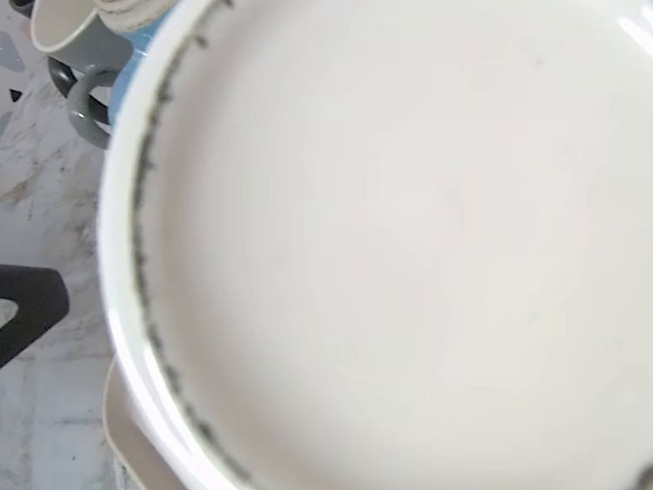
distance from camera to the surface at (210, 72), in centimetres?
6.6
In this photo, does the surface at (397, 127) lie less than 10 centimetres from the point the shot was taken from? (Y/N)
Y
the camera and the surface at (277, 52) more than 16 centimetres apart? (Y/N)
N
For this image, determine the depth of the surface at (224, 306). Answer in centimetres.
6.5
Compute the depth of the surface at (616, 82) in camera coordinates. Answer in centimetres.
5.9
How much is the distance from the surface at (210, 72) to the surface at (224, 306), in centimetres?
2.4
